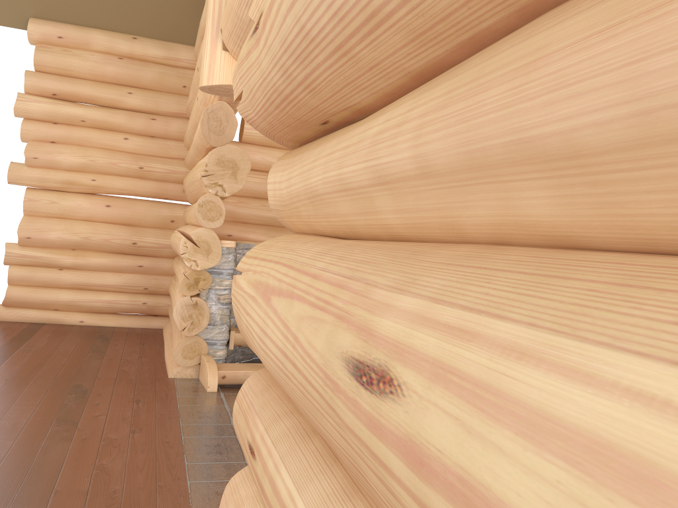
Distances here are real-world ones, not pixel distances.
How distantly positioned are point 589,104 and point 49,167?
30.3ft

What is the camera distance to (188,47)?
8.99 meters

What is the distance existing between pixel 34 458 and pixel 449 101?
403 cm

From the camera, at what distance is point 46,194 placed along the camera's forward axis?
862 centimetres

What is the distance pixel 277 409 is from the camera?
1.60 metres

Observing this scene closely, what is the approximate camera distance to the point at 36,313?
8.61 meters

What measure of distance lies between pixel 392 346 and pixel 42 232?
8.93 metres

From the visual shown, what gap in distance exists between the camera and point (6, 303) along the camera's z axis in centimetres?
847

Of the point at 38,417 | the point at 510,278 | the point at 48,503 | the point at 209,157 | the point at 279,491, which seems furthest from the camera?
the point at 209,157

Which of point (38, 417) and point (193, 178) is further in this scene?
point (193, 178)

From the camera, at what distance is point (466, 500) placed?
0.49m

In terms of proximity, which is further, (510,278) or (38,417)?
(38,417)

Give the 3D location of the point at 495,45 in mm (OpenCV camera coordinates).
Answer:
(223, -298, 838)

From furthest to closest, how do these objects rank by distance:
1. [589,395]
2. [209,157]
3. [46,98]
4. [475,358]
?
1. [46,98]
2. [209,157]
3. [475,358]
4. [589,395]

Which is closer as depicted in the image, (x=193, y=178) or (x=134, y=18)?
(x=193, y=178)

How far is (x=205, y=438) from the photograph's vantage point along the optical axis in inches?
179

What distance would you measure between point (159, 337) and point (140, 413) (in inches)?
141

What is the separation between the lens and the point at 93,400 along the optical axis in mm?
5207

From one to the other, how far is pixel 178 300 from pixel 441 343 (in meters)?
5.81

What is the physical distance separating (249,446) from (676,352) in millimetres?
1408

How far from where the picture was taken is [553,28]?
675mm

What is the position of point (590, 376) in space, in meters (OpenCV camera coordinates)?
(0.18, 0.09, 0.43)

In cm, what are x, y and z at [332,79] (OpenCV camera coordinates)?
(-1, -42, 140)
